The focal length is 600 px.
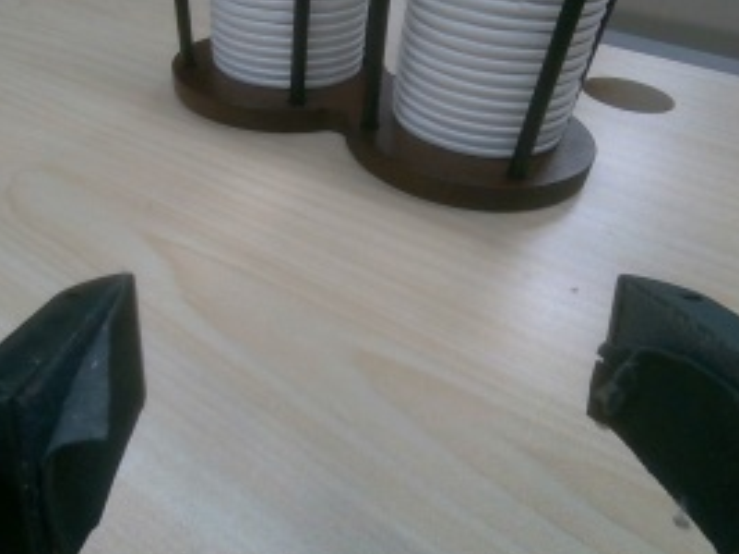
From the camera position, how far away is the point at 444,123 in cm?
24.1

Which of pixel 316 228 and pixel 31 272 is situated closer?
pixel 31 272

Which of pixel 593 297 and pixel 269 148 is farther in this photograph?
pixel 269 148

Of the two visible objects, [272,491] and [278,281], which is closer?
[272,491]

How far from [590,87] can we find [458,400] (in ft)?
0.79

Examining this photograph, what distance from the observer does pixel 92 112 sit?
269 mm

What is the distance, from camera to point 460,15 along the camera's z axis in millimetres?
215

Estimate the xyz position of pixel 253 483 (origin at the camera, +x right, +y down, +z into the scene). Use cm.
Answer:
(-2.7, 4.8, 13.9)

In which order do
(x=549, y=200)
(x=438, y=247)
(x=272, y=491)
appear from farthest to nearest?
1. (x=549, y=200)
2. (x=438, y=247)
3. (x=272, y=491)

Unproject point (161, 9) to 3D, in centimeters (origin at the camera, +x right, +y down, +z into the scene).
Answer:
(-13.7, -17.7, 38.2)

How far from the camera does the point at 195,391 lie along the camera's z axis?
157mm

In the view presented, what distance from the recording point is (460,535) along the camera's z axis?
0.444 ft

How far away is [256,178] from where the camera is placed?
23.7 cm

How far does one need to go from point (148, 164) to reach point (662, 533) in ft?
0.69

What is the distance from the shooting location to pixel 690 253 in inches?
8.84

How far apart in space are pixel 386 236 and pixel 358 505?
0.10 meters

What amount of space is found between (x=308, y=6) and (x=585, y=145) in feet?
0.43

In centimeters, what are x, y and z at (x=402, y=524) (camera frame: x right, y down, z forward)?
(0.7, 5.5, 13.6)

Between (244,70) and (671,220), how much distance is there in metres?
0.19

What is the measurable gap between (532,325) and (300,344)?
0.234ft

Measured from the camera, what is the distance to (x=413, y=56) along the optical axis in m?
0.24

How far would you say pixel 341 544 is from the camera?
131mm

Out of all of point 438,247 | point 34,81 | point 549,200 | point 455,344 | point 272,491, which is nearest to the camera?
point 272,491
